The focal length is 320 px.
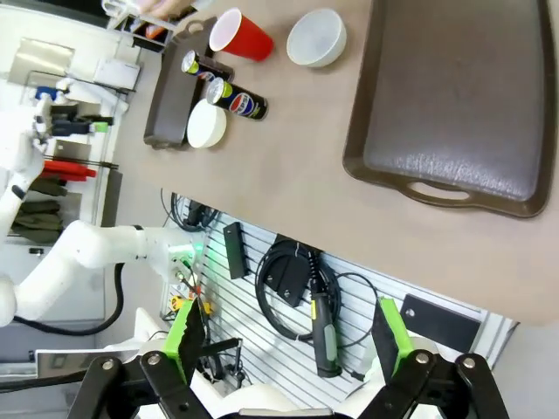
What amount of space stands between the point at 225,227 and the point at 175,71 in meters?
0.508

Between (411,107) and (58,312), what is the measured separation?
4.996 meters

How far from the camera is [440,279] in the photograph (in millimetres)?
370

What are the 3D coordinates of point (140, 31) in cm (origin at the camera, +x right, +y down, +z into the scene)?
(-149.7, -192.4, 267.5)

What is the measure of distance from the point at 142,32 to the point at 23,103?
1.652 metres

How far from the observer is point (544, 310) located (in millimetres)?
271

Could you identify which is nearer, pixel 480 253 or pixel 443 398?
pixel 443 398

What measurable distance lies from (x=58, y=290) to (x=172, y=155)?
0.491 metres

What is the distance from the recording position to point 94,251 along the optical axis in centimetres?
71.3

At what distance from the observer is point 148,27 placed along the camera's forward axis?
2.562 meters

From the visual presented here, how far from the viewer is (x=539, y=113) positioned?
0.283 m

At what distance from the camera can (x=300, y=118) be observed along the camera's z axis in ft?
1.783

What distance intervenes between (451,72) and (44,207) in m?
4.366

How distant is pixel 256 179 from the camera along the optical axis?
2.001 ft

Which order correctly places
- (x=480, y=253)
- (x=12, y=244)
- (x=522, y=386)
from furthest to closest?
(x=12, y=244)
(x=522, y=386)
(x=480, y=253)

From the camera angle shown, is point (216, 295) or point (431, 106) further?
point (216, 295)

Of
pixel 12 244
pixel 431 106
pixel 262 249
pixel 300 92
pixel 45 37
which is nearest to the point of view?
pixel 431 106

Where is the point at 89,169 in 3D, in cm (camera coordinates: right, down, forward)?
(-247.7, -59.6, 349.4)

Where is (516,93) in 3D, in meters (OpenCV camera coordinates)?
(0.293, -0.155, 0.302)

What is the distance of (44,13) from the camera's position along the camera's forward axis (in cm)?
233.9

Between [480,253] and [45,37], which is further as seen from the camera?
[45,37]

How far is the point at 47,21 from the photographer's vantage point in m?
2.423

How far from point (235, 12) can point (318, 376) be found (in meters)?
0.793
